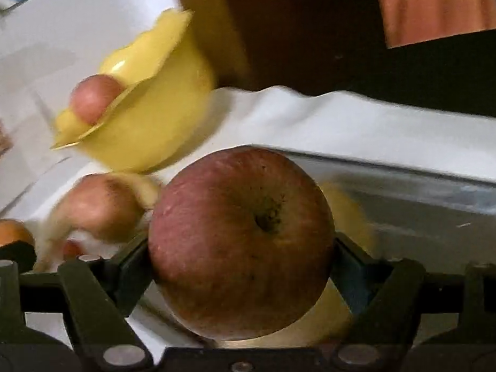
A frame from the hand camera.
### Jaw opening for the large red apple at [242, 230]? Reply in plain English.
5.6 centimeters

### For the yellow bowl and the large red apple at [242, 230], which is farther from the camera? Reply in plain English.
It's the yellow bowl.

